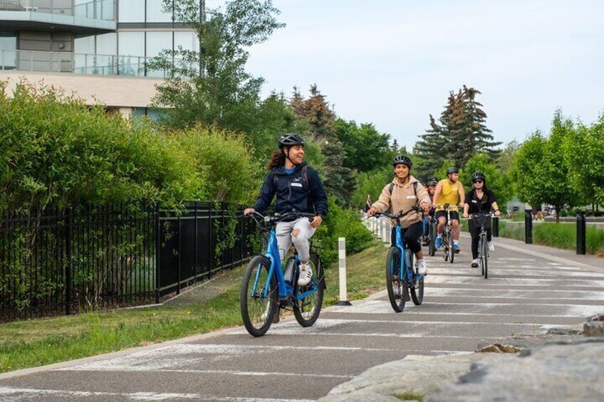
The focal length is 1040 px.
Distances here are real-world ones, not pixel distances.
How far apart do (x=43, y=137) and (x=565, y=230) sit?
23.2m

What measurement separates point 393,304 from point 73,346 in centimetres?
401

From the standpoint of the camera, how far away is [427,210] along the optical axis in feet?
41.4

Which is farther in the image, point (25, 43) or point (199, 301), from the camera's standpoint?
point (25, 43)

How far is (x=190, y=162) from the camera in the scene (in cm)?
2212

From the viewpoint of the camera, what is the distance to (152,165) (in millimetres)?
17234

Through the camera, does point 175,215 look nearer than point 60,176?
No

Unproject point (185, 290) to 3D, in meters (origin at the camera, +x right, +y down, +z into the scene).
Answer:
(-2.20, 1.70, 19.61)

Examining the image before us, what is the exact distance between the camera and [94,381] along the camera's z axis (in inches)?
295

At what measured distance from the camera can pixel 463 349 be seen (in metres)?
8.96

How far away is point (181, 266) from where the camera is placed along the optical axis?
63.2 ft

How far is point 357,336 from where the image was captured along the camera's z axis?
10.0 metres

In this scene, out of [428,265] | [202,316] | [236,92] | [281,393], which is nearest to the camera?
[281,393]

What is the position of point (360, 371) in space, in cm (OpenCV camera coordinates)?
(43, 126, 766)

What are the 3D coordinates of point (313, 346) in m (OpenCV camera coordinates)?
(0.10, 1.30, 9.25)

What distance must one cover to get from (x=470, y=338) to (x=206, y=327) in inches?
112

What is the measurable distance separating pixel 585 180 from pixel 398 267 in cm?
1896

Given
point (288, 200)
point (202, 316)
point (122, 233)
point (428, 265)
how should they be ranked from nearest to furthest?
1. point (288, 200)
2. point (202, 316)
3. point (122, 233)
4. point (428, 265)

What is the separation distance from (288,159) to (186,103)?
35194 mm

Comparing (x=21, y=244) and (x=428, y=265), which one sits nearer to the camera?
(x=21, y=244)

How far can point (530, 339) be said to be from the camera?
691 centimetres

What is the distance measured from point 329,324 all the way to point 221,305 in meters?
5.69

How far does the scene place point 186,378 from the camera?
24.5 feet
